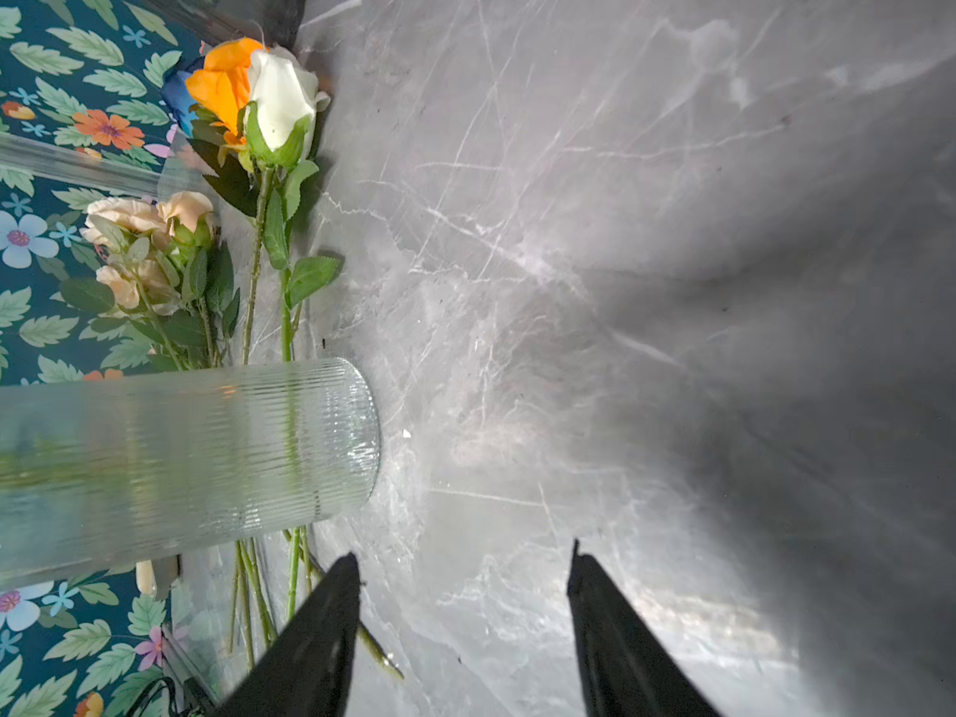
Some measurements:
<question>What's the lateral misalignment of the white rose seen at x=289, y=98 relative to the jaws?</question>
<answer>9.9 cm to the left</answer>
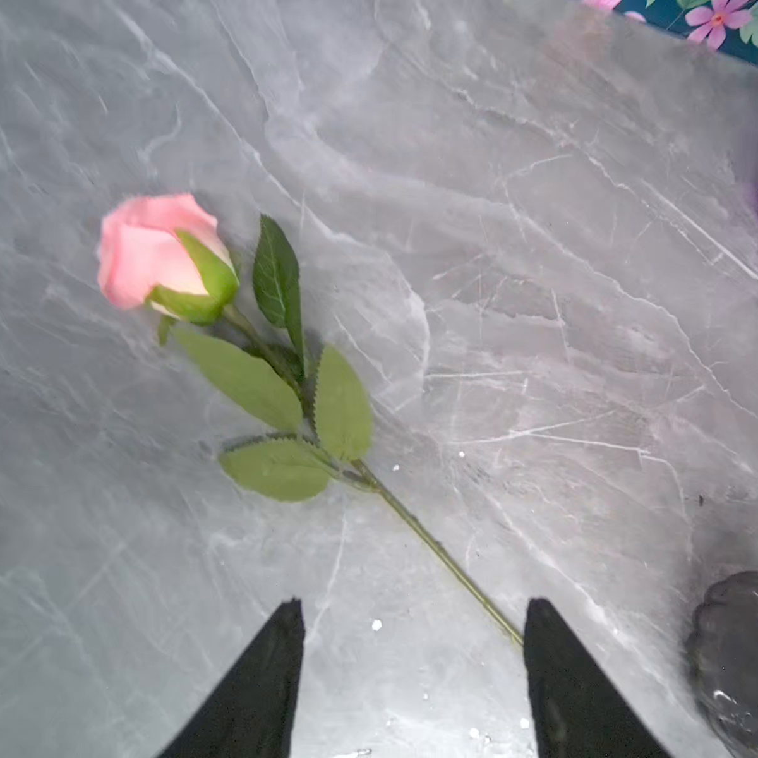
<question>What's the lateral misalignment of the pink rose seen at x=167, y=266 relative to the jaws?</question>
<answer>11.1 cm to the left</answer>
